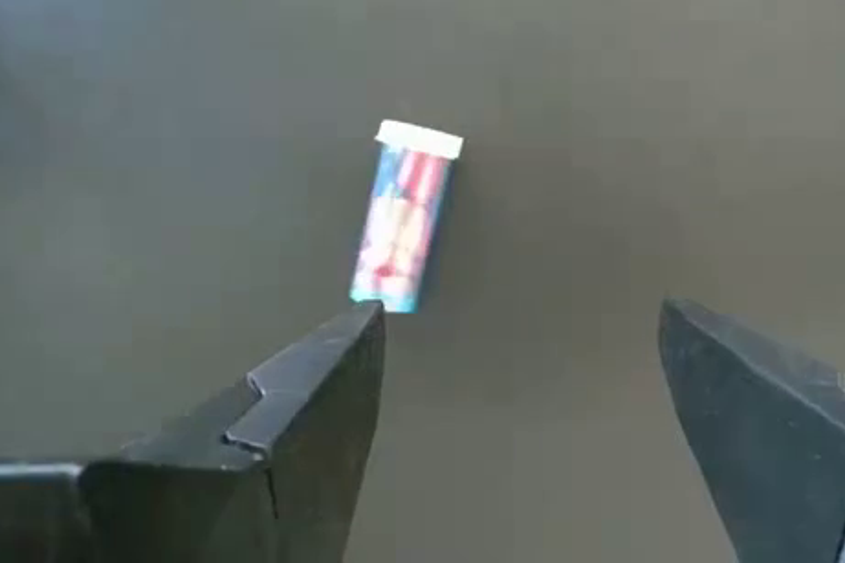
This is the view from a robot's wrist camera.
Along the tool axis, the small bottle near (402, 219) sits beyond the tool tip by 0.098 m.
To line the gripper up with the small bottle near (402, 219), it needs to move 0.038 m to the left.
